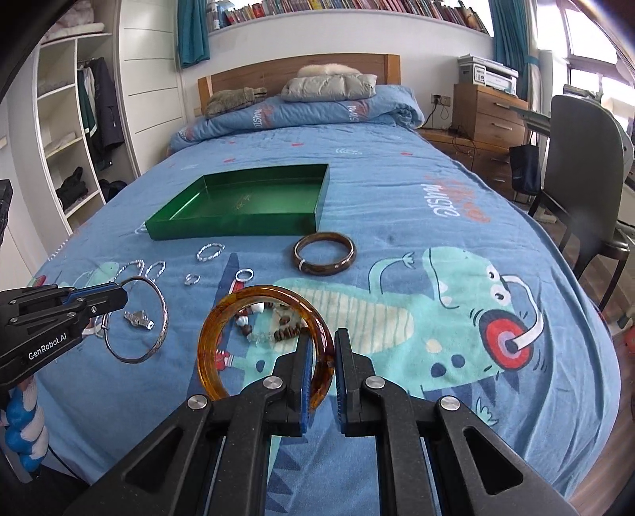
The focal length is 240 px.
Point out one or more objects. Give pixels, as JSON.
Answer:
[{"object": "amber resin bangle", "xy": [219, 326]}]

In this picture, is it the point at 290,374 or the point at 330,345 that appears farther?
the point at 330,345

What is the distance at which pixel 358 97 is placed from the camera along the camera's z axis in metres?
1.107

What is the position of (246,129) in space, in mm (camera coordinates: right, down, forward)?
(-457, -840, 1229)

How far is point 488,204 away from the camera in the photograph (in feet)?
1.277

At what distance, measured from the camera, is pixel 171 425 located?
4.8 cm

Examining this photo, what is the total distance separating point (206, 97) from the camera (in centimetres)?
143.2

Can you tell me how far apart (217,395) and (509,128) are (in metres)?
2.022

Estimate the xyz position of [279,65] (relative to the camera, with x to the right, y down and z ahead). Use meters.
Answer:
(-0.322, -1.508, 1.302)

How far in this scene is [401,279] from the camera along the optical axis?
25.0 cm

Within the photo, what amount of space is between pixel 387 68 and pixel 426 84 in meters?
0.339

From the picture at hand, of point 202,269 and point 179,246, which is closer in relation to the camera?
point 202,269

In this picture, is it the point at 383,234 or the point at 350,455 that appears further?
the point at 383,234

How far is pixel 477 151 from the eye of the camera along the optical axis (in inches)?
50.67

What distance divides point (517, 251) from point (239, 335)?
0.376 metres

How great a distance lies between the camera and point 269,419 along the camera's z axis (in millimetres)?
60

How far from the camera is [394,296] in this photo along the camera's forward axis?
0.234 meters

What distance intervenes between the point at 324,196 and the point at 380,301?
0.763ft
